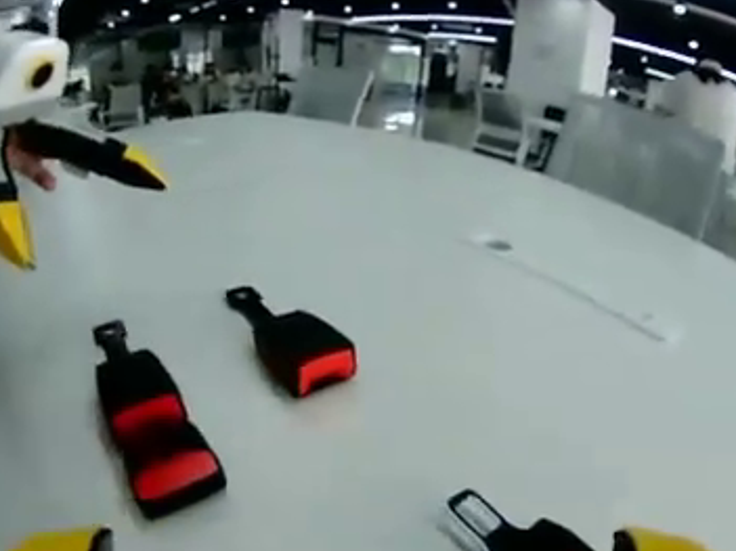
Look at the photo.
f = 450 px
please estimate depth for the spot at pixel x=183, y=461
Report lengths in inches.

7.6 inches

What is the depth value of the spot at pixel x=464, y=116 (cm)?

538.2 centimetres

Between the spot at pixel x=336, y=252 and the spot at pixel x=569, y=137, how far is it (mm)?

852 millimetres

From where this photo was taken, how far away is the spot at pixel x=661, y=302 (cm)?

49.7 centimetres

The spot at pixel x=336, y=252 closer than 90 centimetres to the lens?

yes

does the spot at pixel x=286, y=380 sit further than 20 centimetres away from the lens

yes

